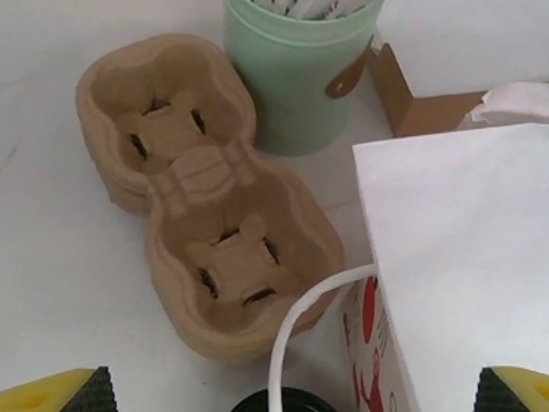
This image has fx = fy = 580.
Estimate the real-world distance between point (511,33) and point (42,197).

roughly 16.0 inches

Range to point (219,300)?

Its depth is about 14.5 inches.

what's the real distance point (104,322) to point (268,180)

Just about 6.1 inches.

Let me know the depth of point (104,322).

Approximately 16.1 inches.

